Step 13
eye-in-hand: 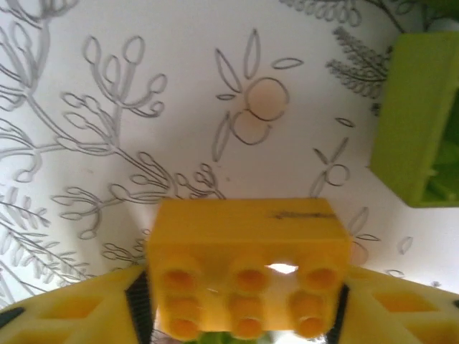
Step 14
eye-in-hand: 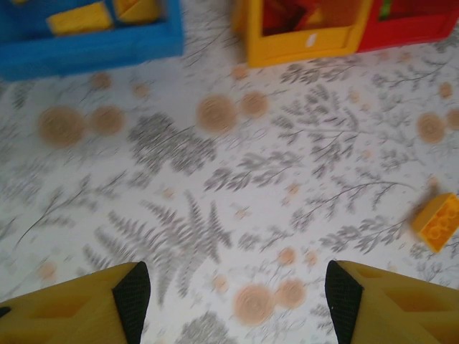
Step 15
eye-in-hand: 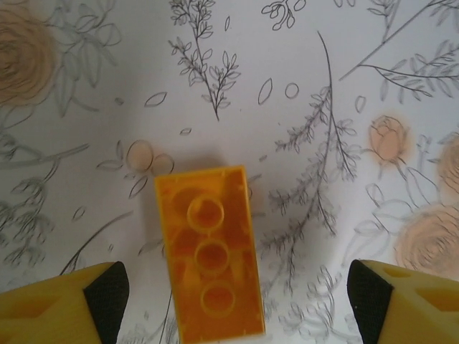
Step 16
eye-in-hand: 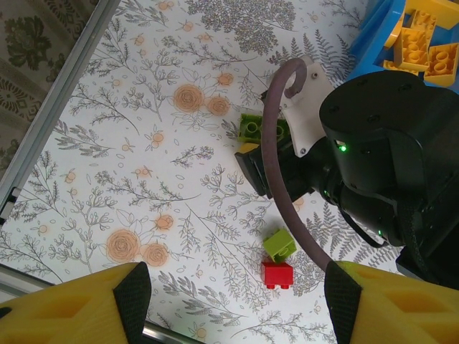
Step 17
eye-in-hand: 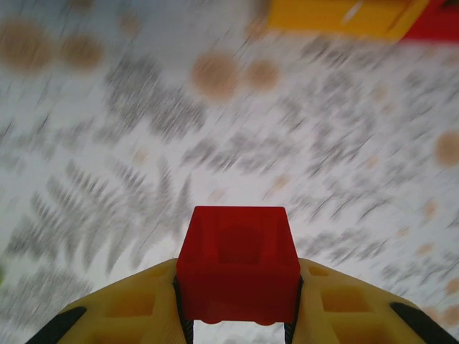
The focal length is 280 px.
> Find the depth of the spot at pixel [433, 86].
282 mm
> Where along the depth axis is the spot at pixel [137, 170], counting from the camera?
236 mm
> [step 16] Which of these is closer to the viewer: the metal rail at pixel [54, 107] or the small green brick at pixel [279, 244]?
the small green brick
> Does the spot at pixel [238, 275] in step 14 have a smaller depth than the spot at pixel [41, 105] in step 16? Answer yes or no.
yes
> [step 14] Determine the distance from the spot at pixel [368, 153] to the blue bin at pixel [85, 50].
296 mm
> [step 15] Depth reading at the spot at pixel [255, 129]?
118 mm
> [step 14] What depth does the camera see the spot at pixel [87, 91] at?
265 mm
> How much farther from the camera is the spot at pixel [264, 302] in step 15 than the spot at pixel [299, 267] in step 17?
52 mm
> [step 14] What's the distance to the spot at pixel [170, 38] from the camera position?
228 mm
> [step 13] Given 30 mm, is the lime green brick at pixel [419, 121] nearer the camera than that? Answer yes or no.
no
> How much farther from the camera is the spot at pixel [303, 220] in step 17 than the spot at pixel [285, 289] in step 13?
202 mm
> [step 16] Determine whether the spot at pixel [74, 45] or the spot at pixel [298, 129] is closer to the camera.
the spot at pixel [298, 129]
